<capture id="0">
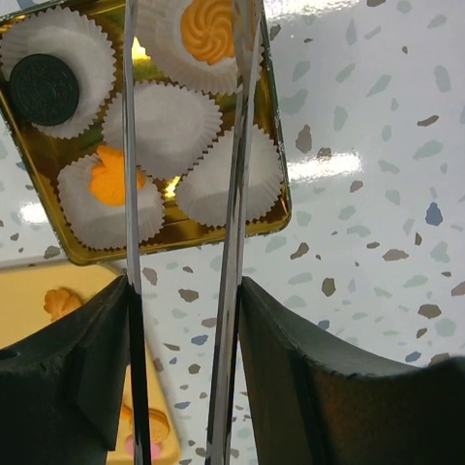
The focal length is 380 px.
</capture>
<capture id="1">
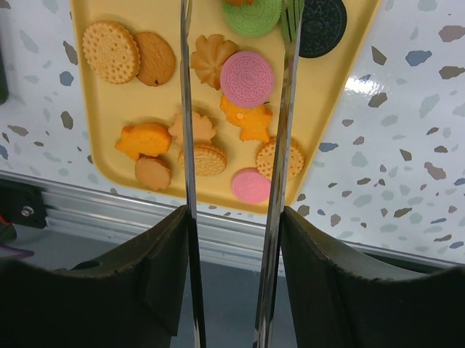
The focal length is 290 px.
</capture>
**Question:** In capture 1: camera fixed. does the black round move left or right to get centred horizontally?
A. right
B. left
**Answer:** B. left

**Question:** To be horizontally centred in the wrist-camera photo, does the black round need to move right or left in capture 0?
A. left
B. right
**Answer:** B. right

